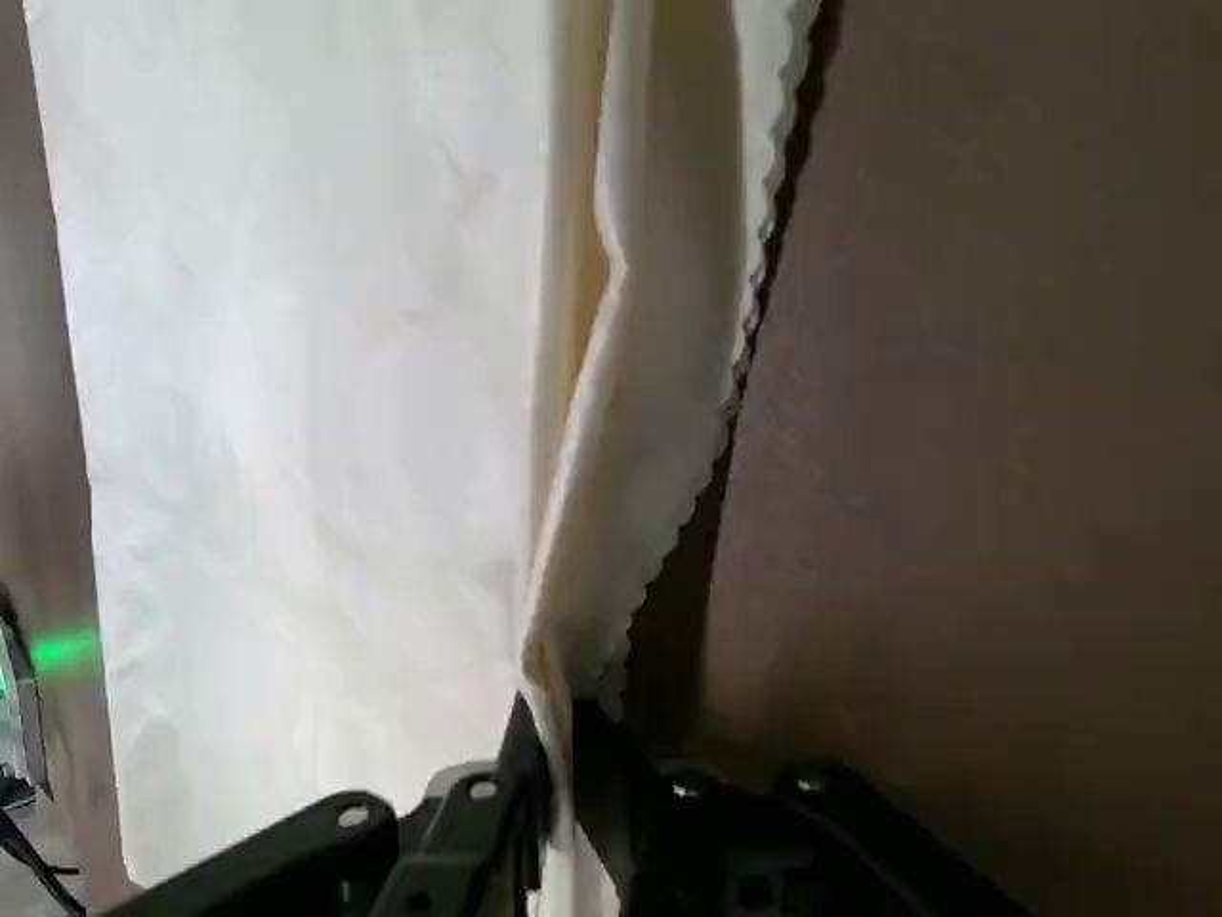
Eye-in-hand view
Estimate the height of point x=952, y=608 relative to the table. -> 0.0 centimeters
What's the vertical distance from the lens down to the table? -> 9.8 centimeters
